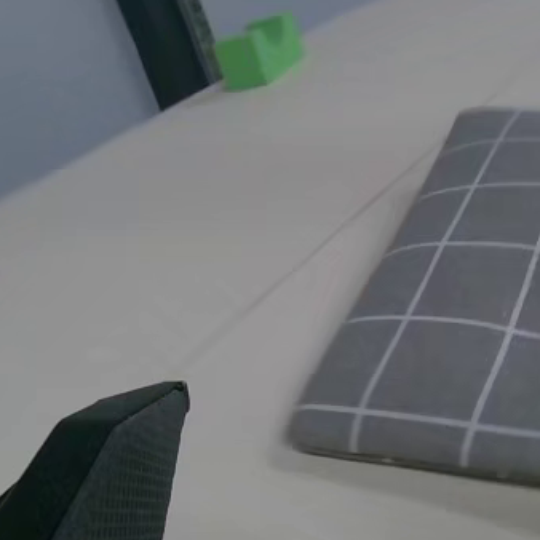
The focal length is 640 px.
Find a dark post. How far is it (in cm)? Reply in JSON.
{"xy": [160, 31], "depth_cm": 88.3}
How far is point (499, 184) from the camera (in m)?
0.25
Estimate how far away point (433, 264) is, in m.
0.23
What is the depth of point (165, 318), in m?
0.29
